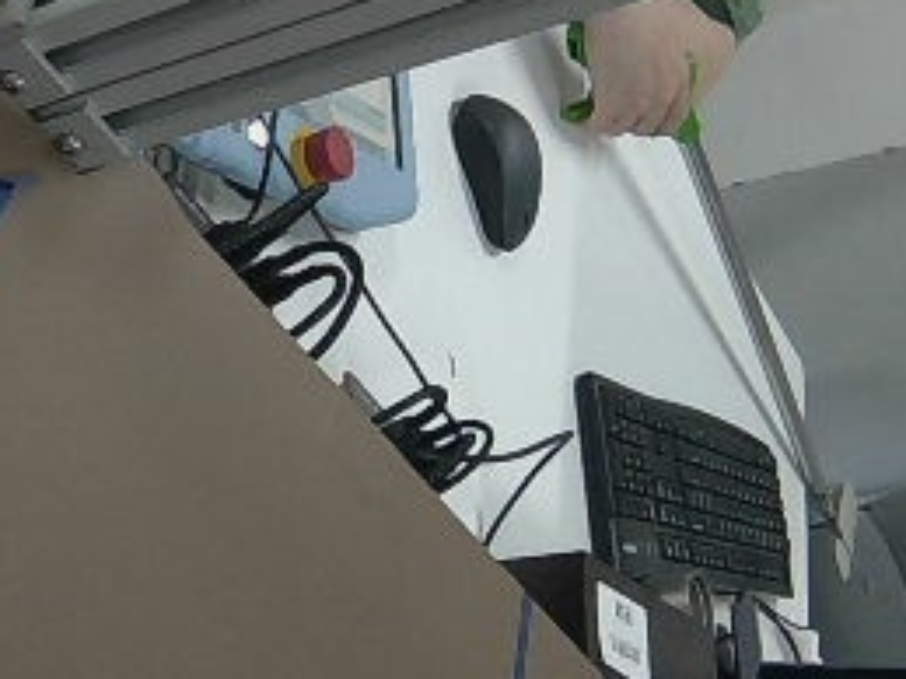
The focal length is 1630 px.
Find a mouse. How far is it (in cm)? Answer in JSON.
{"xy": [498, 148], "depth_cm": 108.8}
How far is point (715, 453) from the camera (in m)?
1.376
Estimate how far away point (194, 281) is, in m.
0.612
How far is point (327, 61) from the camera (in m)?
0.497
